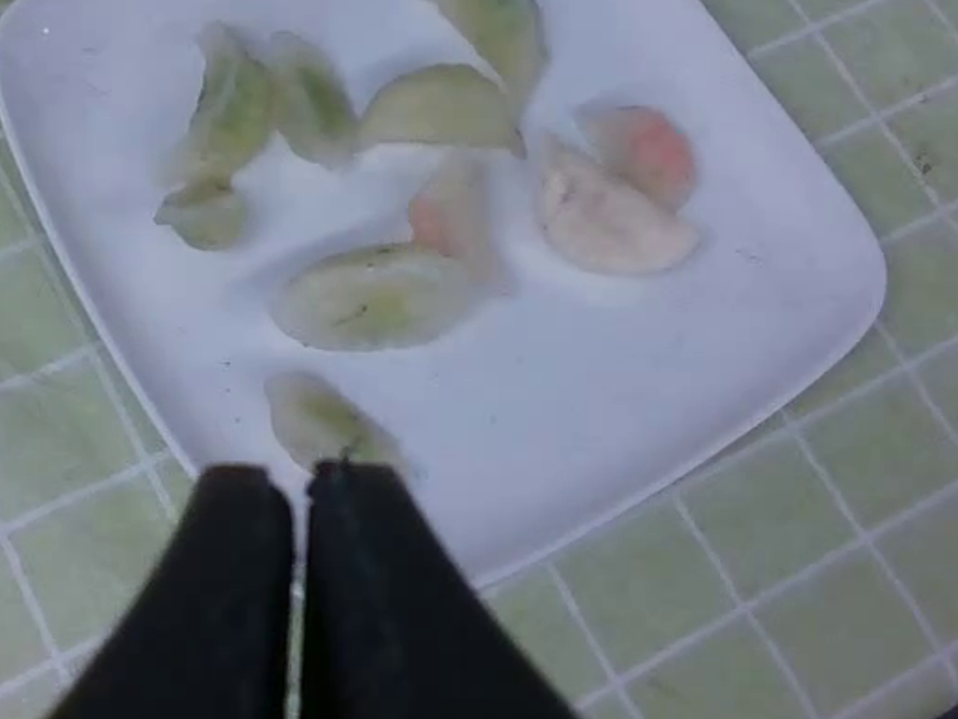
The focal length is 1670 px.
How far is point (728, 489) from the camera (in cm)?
52.1
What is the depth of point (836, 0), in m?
0.609
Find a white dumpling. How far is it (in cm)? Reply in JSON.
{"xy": [379, 300], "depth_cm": 50.9}
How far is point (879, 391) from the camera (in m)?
0.544
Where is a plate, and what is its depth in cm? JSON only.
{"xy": [602, 378], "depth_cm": 52.5}
